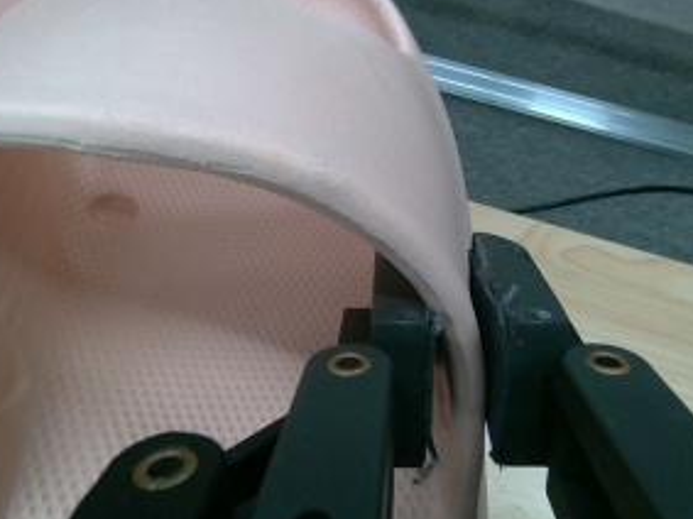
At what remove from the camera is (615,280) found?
0.317 meters

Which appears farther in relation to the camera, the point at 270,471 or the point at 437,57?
the point at 437,57

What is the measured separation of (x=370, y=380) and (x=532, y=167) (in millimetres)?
1131

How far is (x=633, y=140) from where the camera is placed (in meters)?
1.112

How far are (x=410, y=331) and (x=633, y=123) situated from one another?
1262 millimetres

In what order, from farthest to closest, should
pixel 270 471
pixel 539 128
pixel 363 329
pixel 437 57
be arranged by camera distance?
1. pixel 437 57
2. pixel 539 128
3. pixel 363 329
4. pixel 270 471

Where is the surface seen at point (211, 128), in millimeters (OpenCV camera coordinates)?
(-17, -17, 70)

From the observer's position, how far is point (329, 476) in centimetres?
5.4

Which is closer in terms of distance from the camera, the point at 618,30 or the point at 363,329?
the point at 363,329

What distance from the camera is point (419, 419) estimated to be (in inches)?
3.09

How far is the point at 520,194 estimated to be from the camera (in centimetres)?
108.5

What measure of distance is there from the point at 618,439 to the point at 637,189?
1.183m

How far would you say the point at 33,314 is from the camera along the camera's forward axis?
0.458 ft

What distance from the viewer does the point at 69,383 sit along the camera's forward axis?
14.1 cm

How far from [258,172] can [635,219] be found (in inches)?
45.29

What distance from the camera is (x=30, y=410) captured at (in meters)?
0.131

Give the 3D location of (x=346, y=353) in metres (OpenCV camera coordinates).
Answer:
(0.000, 0.013, 0.075)

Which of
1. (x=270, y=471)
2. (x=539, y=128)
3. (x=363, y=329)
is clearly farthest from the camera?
(x=539, y=128)

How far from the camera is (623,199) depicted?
41.80 inches

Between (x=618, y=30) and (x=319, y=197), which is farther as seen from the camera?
(x=618, y=30)

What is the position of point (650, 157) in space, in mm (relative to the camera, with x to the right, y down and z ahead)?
(665, -223, 1096)

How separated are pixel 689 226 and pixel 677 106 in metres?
0.307

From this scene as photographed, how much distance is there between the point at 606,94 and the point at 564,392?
129.3 centimetres
